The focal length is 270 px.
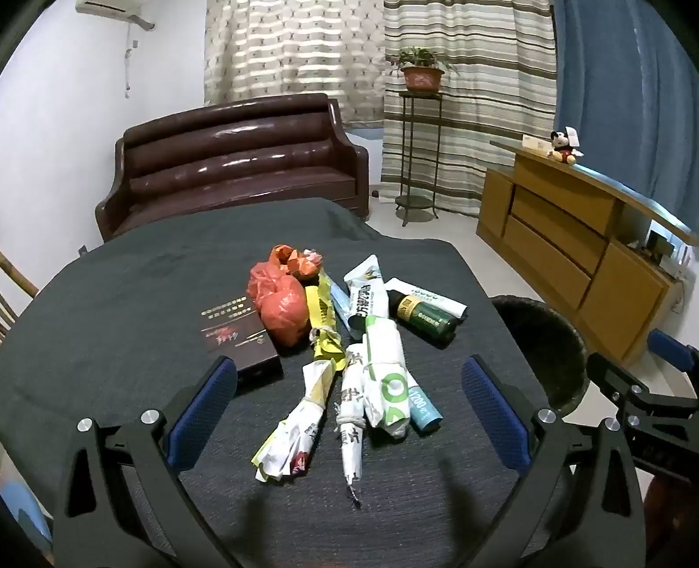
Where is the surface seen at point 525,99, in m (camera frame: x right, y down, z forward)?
(1.203, -1.259, 1.247)

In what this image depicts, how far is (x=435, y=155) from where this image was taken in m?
1.812

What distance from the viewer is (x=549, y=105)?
1.164m

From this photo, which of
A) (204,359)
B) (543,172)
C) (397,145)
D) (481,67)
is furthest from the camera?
(397,145)

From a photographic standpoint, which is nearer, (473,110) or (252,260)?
(252,260)

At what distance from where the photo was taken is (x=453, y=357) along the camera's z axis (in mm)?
194

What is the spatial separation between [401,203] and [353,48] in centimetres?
141.3

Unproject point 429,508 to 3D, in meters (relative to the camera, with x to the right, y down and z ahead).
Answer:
(0.043, 0.120, 0.104)

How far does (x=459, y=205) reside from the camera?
198.7 cm

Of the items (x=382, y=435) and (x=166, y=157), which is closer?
(x=382, y=435)

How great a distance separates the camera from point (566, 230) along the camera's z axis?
88.6 centimetres

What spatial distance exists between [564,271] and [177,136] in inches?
102.12

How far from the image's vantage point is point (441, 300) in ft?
0.721

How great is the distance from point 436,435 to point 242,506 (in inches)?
4.84

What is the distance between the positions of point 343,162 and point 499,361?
74.24 inches

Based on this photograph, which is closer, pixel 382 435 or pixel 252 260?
pixel 382 435

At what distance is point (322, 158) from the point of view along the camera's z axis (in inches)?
76.38

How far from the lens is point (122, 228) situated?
47.96 inches

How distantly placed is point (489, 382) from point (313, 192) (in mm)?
1721

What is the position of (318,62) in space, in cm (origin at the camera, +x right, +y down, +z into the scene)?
(-25.6, -180.4, 167.4)

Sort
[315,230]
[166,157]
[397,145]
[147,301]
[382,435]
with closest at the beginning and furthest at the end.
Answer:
[382,435] → [147,301] → [315,230] → [166,157] → [397,145]

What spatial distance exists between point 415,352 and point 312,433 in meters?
0.103

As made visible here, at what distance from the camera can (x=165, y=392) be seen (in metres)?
0.165
